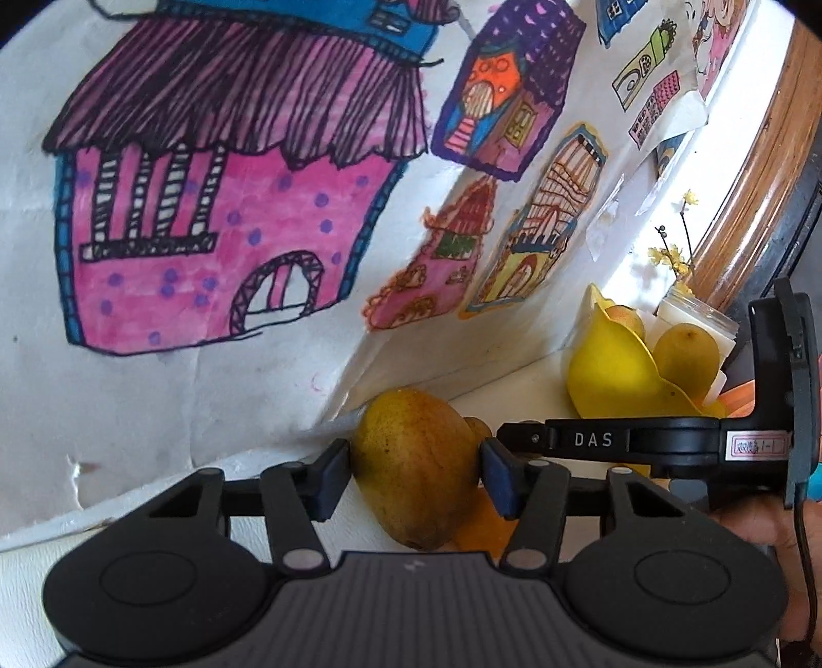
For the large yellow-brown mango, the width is 5.1 cm.
